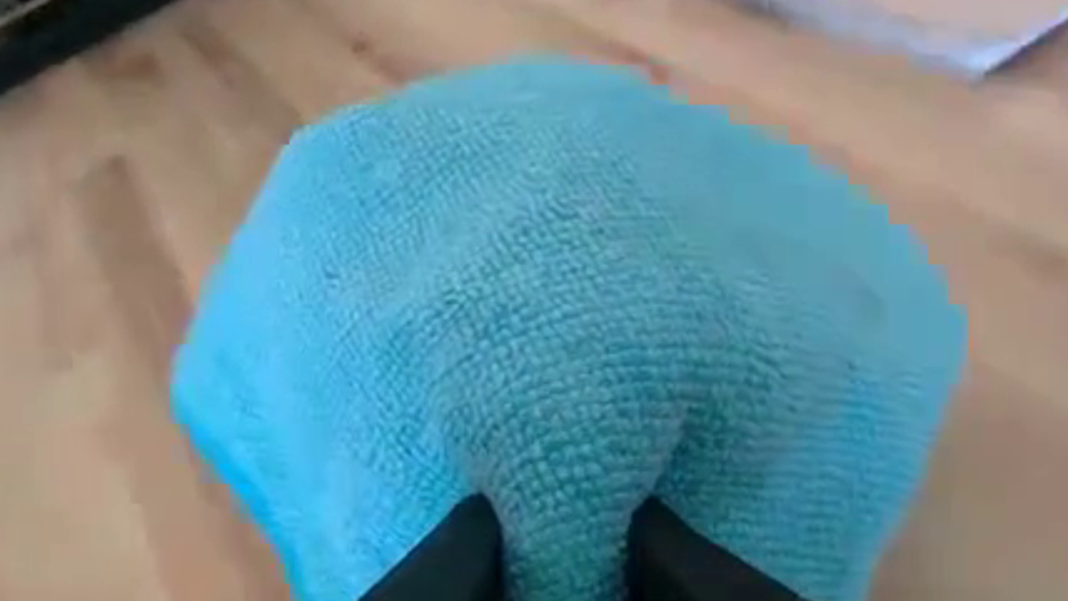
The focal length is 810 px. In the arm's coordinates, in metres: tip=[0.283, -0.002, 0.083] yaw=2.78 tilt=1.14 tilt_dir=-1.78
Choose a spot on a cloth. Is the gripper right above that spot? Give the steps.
Cloth: at (562, 532)
Where the gripper would land: (568, 530)
Gap right in the image ≈ 0.002 m
Gap up in the image ≈ -0.008 m
Image right, in the arm's axes = (cos(yaw), sin(yaw)) = (cos(2.78), sin(2.78)) = (-0.935, 0.354)
Image up, in the arm's axes = (-sin(yaw), cos(yaw)) = (-0.354, -0.935)
Move = gap right × image right + gap up × image up = 0.002 × (-0.935, 0.354) + (-0.008) × (-0.354, -0.935) = (0.001, 0.008) m
Target = tip + move = (0.283, -0.002) + (0.001, 0.008) = (0.284, 0.006) m
Distance to move = √(0.001² + 0.008²) = 0.008 m
Lined up (within 0.02 m)? 0.008 < 0.02, so yes
